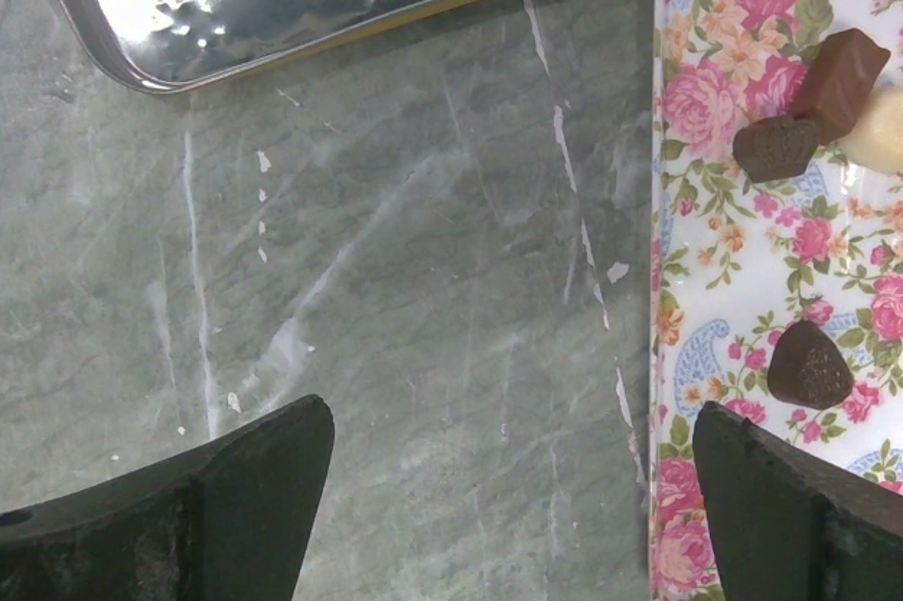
Looking at the chocolate at (848, 64), how wide is it? Reply in plain English. That'd be about 23 millimeters.
Estimate the physical length of the chocolate at (848, 64) from the picture. Reply in plain English. 36 millimeters.
